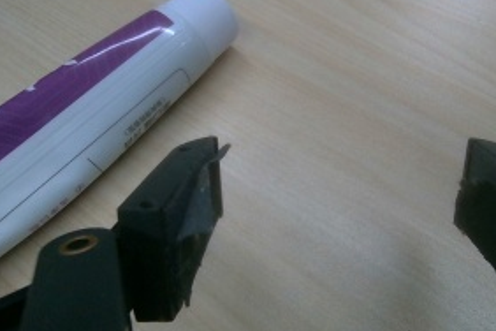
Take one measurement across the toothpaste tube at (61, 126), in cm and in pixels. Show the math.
Actual span: about 3.5 cm
Opposite edges: (31, 87), (98, 175)
Apparent span = sqrt((98 - 31)^2 + (175 - 87)^2) = 111 px
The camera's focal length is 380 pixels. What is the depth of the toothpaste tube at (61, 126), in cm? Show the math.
Depth = focal length * actual span / apparent span = 380 * 3.5 / 111 = 12.0 cm
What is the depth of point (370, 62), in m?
0.169
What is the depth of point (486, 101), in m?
0.160
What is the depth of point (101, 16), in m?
0.181
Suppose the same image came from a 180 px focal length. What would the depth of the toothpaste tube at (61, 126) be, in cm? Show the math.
Depth = focal length * actual span / apparent span = 180 * 3.5 / 111 = 5.7 cm
